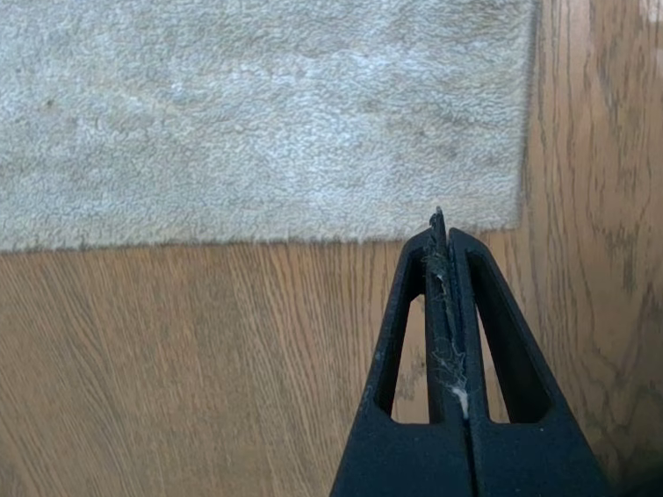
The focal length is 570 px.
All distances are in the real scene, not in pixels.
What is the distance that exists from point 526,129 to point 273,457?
1.236ft

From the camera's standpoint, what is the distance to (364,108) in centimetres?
39.6

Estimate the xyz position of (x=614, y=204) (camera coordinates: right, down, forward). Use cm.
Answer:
(21.6, -3.4, 41.5)

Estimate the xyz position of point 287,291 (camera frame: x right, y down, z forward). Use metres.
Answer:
(-0.035, 0.037, 0.478)

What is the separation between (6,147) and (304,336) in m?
0.268

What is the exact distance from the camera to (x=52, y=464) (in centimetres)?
58.8

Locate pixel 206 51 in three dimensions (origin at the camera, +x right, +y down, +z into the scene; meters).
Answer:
(-0.083, -0.133, 0.406)

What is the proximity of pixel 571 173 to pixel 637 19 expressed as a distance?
0.110 meters

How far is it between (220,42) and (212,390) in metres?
0.298

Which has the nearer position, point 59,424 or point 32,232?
point 32,232

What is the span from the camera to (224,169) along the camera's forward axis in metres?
0.433

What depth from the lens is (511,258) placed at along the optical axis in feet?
1.451

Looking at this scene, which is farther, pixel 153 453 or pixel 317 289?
pixel 153 453

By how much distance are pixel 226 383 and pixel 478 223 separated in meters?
0.269

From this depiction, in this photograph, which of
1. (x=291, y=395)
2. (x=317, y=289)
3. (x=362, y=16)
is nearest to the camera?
(x=362, y=16)

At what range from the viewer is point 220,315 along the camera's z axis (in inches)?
19.51

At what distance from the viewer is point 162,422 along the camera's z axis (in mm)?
549

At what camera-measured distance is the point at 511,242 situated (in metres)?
0.437

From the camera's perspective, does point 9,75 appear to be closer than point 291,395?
Yes

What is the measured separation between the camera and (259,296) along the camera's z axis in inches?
19.02

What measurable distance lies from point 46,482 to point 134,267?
0.279 meters

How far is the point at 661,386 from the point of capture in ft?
1.525

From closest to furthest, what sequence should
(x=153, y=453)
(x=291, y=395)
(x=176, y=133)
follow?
1. (x=176, y=133)
2. (x=291, y=395)
3. (x=153, y=453)
